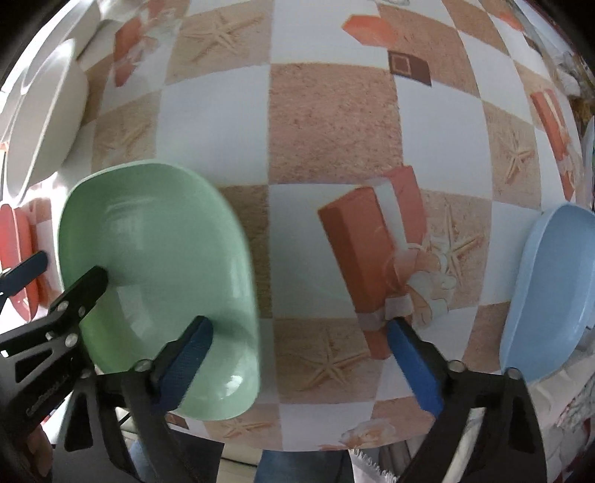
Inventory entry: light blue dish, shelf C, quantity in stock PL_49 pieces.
- Could you check if the spot at (475, 316) is closer to the camera than 7.5 centimetres? True or false?
- false
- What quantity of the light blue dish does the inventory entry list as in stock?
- PL_49 pieces
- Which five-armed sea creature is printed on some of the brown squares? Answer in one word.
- Starfish
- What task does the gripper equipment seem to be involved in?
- Handling dishes on a table
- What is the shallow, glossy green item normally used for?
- It is normally used for holding or serving food.
- How far is it from the spot at (243, 86) over to the table at (327, 122) in cm? A rough figure will do. Spell it out.
- five centimetres
